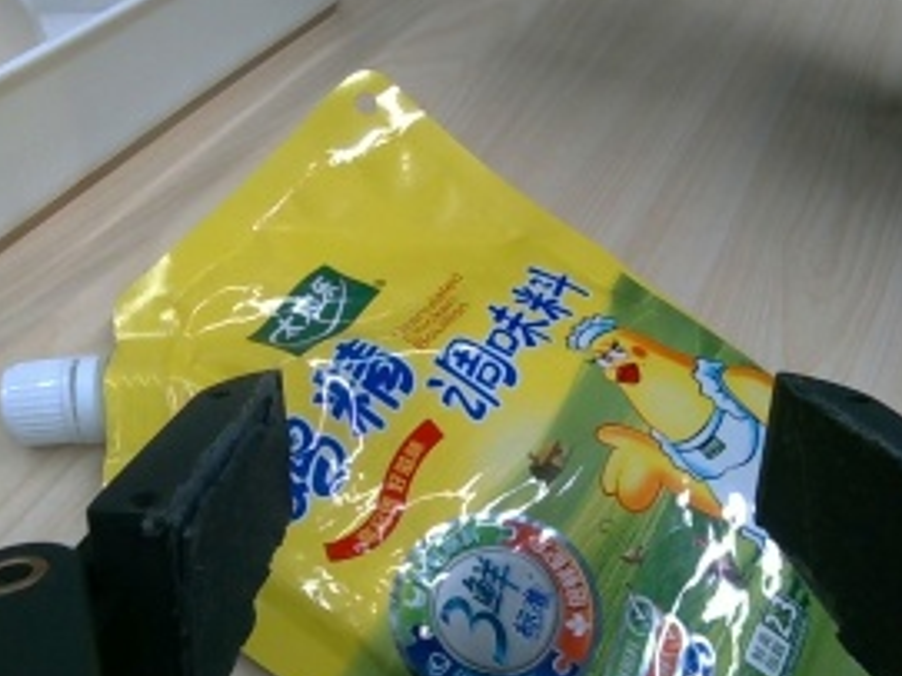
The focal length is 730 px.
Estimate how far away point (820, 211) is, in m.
0.275
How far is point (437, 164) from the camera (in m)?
0.223
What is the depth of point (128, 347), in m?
0.180
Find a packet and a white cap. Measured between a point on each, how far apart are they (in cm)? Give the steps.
Packet: at (537, 611), depth ≈ 14.9 cm
White cap: at (54, 387), depth ≈ 16.2 cm
Gap across the image ≈ 11.6 cm
Depth gap = 16.2 − 14.9 = 1.3 cm
Total distance = √(gap across the image² + depth gap²) = √(11.6² + 1.3²) = 11.7 cm
